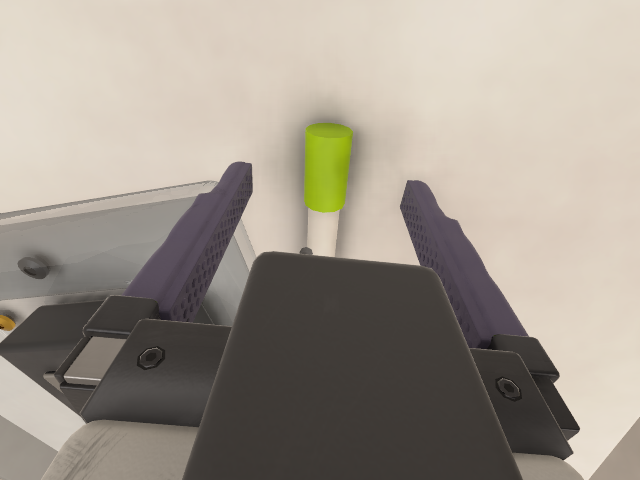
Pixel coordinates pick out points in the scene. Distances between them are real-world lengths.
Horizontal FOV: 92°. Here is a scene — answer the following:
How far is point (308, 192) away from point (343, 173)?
24 mm

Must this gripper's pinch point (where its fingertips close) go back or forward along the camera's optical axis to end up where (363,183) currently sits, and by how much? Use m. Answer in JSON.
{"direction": "forward", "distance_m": 0.034}

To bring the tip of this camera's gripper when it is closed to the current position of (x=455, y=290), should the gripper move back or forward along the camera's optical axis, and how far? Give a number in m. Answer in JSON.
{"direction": "back", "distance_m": 0.068}

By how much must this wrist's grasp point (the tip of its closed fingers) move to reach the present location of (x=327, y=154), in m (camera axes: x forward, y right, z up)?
(-0.003, -0.001, 0.016)

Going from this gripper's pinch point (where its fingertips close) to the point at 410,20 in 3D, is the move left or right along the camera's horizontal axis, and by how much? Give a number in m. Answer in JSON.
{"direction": "right", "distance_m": 0.039}

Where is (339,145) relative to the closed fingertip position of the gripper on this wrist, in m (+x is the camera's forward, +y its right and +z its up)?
(-0.004, 0.006, 0.020)

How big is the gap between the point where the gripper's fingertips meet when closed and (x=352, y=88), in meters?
0.06

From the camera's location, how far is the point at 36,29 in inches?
6.42

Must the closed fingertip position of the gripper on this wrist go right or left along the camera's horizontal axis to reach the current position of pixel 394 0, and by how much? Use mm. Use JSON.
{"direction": "right", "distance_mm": 30}

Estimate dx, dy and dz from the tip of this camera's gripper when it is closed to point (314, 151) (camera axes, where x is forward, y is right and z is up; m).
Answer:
(-0.001, -0.007, 0.018)

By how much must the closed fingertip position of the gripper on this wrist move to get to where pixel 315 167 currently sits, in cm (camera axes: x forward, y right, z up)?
(0.4, -0.7, 1.1)

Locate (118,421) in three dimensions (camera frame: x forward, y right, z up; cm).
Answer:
(4.9, -3.2, -2.9)

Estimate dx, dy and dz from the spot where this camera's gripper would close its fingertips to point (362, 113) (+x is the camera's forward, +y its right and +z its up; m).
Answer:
(0.009, 0.020, 0.043)

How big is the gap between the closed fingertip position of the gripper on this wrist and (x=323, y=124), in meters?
0.04

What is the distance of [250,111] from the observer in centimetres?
17.9

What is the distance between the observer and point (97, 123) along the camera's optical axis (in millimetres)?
190

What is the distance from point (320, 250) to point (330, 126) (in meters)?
0.08

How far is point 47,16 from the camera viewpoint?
6.27 inches

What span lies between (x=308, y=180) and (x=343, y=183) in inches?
0.80

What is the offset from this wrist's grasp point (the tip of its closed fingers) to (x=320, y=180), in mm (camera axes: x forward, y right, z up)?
(7, -4, 4)
